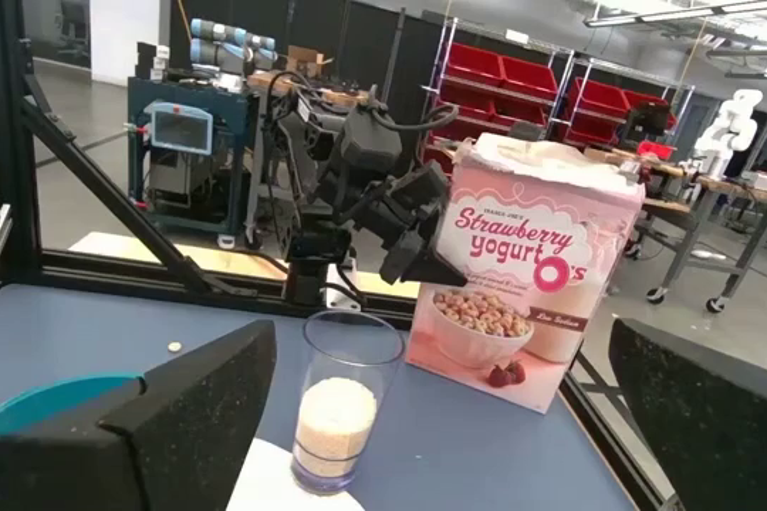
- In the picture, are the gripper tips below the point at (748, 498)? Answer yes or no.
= No.
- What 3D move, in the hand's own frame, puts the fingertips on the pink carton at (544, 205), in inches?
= right: 5.7 / down: 2.5 / forward: 14.9
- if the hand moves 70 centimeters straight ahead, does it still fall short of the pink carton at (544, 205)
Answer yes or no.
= No.
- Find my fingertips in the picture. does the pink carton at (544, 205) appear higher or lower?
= Higher.
